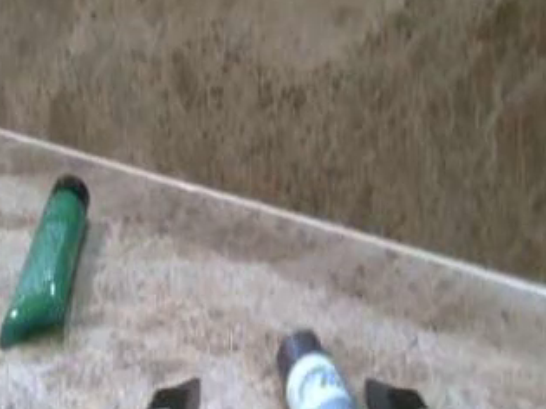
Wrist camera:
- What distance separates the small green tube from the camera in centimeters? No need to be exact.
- I'd say 28 cm.
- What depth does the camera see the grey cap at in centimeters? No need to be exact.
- 24 cm, roughly.
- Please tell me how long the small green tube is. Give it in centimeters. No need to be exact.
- Around 9 cm, longest side.
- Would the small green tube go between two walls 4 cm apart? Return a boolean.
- true
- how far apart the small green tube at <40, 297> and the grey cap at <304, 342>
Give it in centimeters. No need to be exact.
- The distance is about 13 cm.
